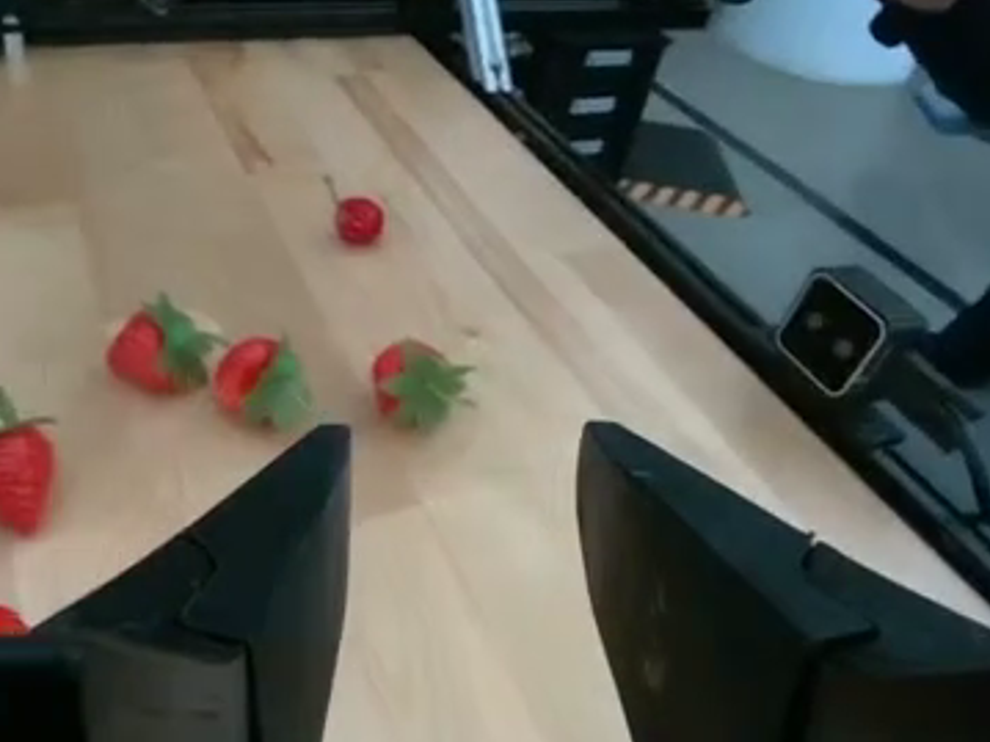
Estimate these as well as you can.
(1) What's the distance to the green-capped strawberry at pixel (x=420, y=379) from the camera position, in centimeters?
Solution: 34.5
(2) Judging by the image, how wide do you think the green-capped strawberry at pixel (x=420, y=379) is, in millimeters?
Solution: 34
